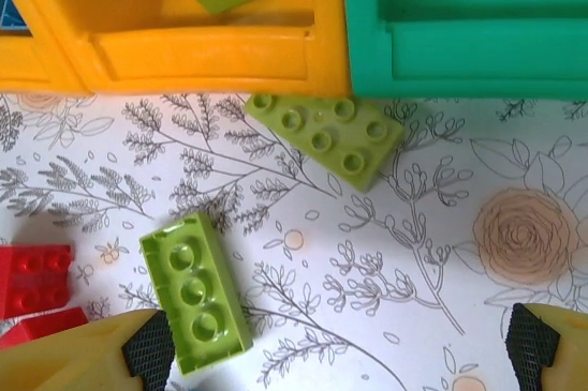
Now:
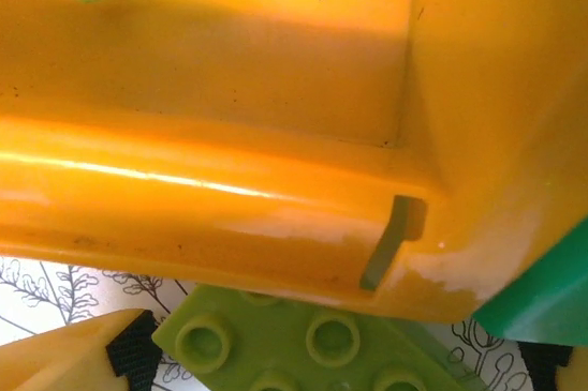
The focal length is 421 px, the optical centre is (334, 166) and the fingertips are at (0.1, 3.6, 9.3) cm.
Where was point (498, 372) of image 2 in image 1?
[412, 130]
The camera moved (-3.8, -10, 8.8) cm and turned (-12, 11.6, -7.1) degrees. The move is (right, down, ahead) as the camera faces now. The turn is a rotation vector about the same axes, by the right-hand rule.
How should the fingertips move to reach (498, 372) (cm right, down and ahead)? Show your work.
Same point in image 1: (412, 130)
Lens distortion: small
With the camera's turn undone = (412, 130) rotated by (12, -11.6, 7.1) degrees = (337, 45)
Parallax in y = 45 - 372 = -327 px
Pixels from centre = 45 - 166 = -121 px
Depth = (focal length * move down - pixels from centre * move ahead) / parallax = (421 * (-10) - (-121) * 8.8) / (-327) = (-4210 - (-1064.8)) / (-327) = -3145.2 / (-327) = 9.6 cm
Right of the camera = (x - centre x) * depth / focal length = (498 - 334) * 9.6 / 421 = 3.7 cm
Down from the camera = (y - centre y) * depth / focal length = (372 - 166) * 9.6 / 421 = 4.7 cm
From the fingertips = (right, down, depth) - fingertips = (3.7, 4.7, 9.6) - (0.1, 3.6, 9.3) = (3.6, 1.1, 0.3) cm
Would the fingertips close on that exact spot? maybe
